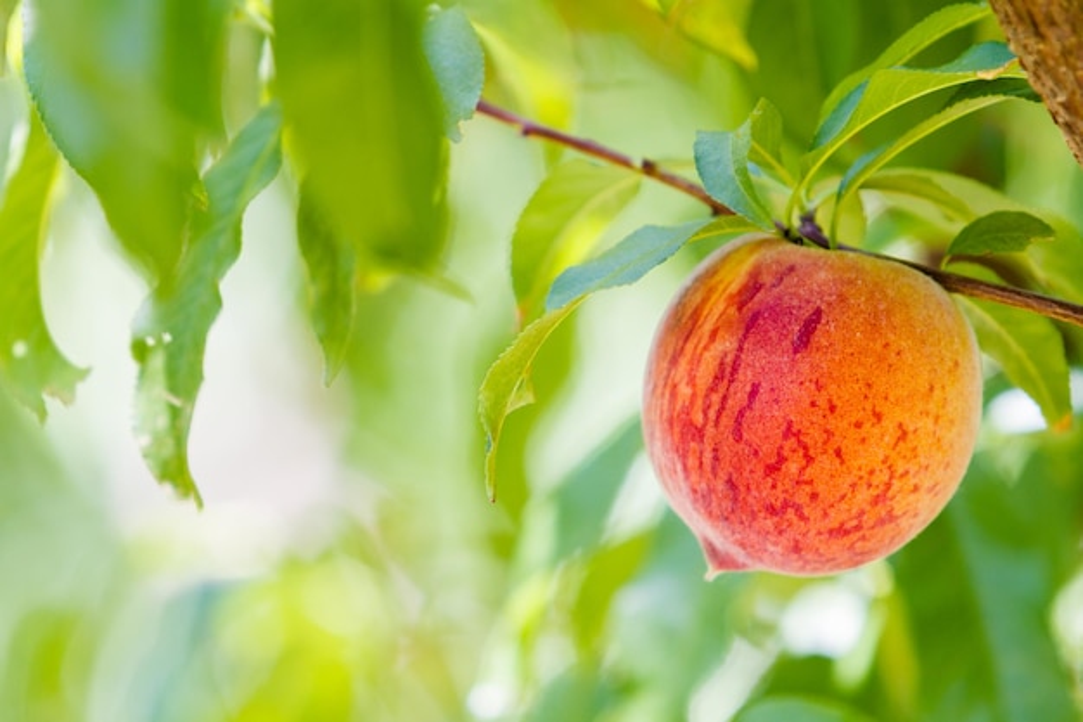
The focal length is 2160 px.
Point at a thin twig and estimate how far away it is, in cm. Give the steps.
Position in the image: (604, 154)
Edge pixels: (478, 104), (732, 212)
Apparent size = sqrt((732 - 478)**2 + (212 - 104)**2) = 276 px
Actual size ~ 6.6 cm
Distance = focal length * actual size / apparent size = 2160 * 6.6 / 276 = 51.7 cm
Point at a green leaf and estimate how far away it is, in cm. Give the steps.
Position in the image: (194, 303)
Edge pixels: (149, 466), (267, 106)
Apparent size = sqrt((267 - 149)**2 + (466 - 106)**2) = 379 px
Actual size ~ 8.4 cm
Distance = focal length * actual size / apparent size = 2160 * 8.4 / 379 = 47.9 cm
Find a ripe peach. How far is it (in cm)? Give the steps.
Position in the image: (810, 406)
Edge pixels: (665, 489), (962, 319)
Apparent size = sqrt((962 - 665)**2 + (489 - 319)**2) = 342 px
Actual size ~ 7.1 cm
Distance = focal length * actual size / apparent size = 2160 * 7.1 / 342 = 44.8 cm
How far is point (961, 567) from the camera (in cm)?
61.0
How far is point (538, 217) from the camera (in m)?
0.53
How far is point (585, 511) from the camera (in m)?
0.64
